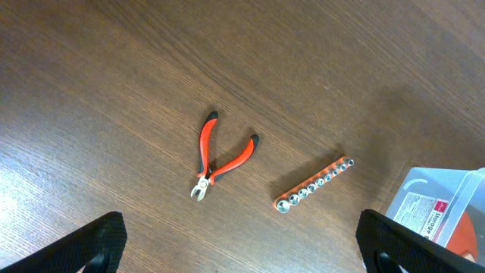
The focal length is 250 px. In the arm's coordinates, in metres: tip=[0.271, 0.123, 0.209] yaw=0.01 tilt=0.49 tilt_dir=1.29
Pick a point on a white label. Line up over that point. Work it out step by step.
White label: pixel (421, 209)
Spot straight below the gripper: (216, 166)
Error right in the image ≈ 0.247 m
Error up in the image ≈ -0.051 m
Image right, in the arm's axes = (cos(yaw), sin(yaw)) = (cos(0.01), sin(0.01)) = (1.000, 0.010)
Image up, in the arm's axes = (-sin(yaw), cos(yaw)) = (-0.010, 1.000)
Move = error right × image right + error up × image up = 0.247 × (1.000, 0.010) + (-0.051) × (-0.010, 1.000) = (0.248, -0.049) m
New position = tip + move = (0.271, 0.123) + (0.248, -0.049) = (0.519, 0.074) m
Length of the move = √(0.248² + (-0.049)²) = 0.253 m
Lined up to begin with (within 0.02 m)? 0.253 ≥ 0.02, so no
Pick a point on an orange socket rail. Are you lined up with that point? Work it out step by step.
Orange socket rail: pixel (344, 159)
Spot straight below the gripper: (216, 166)
Error right in the image ≈ 0.173 m
Error up in the image ≈ 0.007 m
Image right, in the arm's axes = (cos(yaw), sin(yaw)) = (cos(0.01), sin(0.01)) = (1.000, 0.010)
Image up, in the arm's axes = (-sin(yaw), cos(yaw)) = (-0.010, 1.000)
Move = error right × image right + error up × image up = 0.173 × (1.000, 0.010) + 0.007 × (-0.010, 1.000) = (0.173, 0.009) m
New position = tip + move = (0.271, 0.123) + (0.173, 0.009) = (0.444, 0.132) m
Length of the move = √(0.173² + 0.009²) = 0.173 m
Lined up (within 0.02 m)? 0.173 ≥ 0.02, so no
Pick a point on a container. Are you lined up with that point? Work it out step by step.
Container: pixel (436, 207)
Spot straight below the gripper: (216, 166)
Error right in the image ≈ 0.250 m
Error up in the image ≈ -0.043 m
Image right, in the arm's axes = (cos(yaw), sin(yaw)) = (cos(0.01), sin(0.01)) = (1.000, 0.010)
Image up, in the arm's axes = (-sin(yaw), cos(yaw)) = (-0.010, 1.000)
Move = error right × image right + error up × image up = 0.250 × (1.000, 0.010) + (-0.043) × (-0.010, 1.000) = (0.250, -0.040) m
New position = tip + move = (0.271, 0.123) + (0.250, -0.040) = (0.521, 0.083) m
Length of the move = √(0.250² + (-0.040)²) = 0.253 m
Lined up (within 0.02 m)? 0.253 ≥ 0.02, so no
